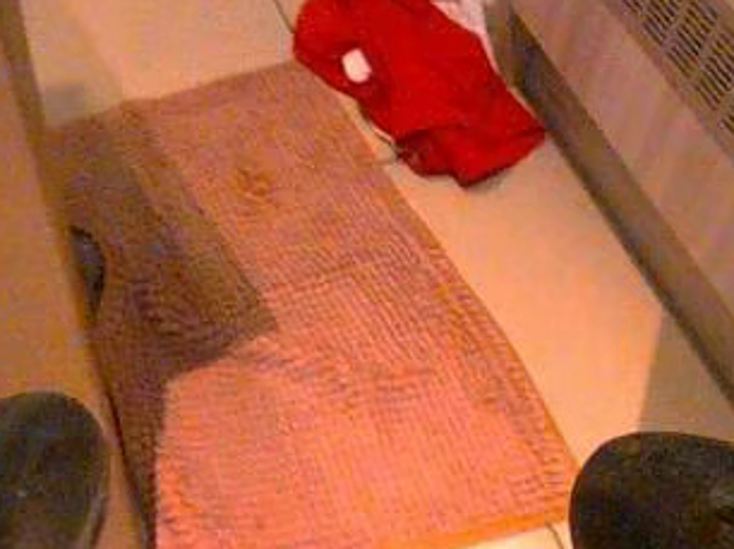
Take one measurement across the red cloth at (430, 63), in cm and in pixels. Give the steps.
Physical span ≈ 12.7 cm
Endpoints: (375, 122), (464, 28)
Span in the image = √((464 − 375)² + (122 − 28)²) = 129 px
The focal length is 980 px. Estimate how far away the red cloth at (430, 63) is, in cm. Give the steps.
Depth = focal length × physical span ÷ span in the image = 980 × 12.7 ÷ 129 = 96.5 cm
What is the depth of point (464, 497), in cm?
70.9
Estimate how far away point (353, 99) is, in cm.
97.8
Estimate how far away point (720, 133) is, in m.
0.648
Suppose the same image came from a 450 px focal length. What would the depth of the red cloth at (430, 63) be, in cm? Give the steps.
Depth = focal length × physical span ÷ span in the image = 450 × 12.7 ÷ 129 = 44.3 cm
